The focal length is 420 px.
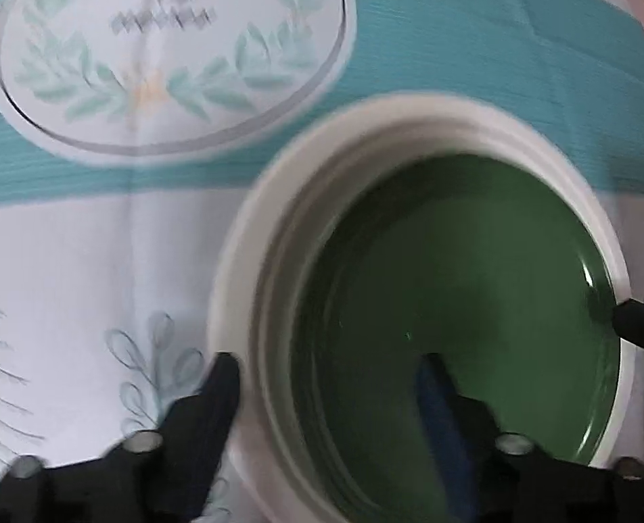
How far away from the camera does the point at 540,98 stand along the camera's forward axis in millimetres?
227

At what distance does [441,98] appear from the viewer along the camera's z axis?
0.591 ft

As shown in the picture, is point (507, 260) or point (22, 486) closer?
point (22, 486)

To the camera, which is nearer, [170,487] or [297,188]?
[170,487]

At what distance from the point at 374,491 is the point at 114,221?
0.491 feet

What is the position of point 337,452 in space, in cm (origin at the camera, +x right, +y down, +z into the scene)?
(0.6, 7.4, 14.9)

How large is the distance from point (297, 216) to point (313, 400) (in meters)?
0.069

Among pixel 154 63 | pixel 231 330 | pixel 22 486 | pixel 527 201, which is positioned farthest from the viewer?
pixel 527 201

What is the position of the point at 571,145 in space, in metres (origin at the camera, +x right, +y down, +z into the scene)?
(0.162, -0.075, 0.227)

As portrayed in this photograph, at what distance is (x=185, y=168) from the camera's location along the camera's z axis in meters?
0.161

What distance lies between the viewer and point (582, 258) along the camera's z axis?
19.5 centimetres

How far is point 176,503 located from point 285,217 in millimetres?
105

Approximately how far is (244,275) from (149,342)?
0.046 meters

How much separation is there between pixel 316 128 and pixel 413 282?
2.93 inches

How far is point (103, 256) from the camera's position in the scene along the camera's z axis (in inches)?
5.75

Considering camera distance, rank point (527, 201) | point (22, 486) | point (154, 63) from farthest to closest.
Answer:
1. point (527, 201)
2. point (154, 63)
3. point (22, 486)

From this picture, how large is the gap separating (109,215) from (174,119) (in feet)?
0.162

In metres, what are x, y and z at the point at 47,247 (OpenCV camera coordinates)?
(-0.109, -0.005, 0.140)

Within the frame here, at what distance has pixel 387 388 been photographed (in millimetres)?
161

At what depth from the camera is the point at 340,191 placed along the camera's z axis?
0.159 m

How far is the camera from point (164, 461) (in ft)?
0.237

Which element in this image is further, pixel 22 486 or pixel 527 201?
pixel 527 201

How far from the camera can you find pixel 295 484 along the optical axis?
0.132 m
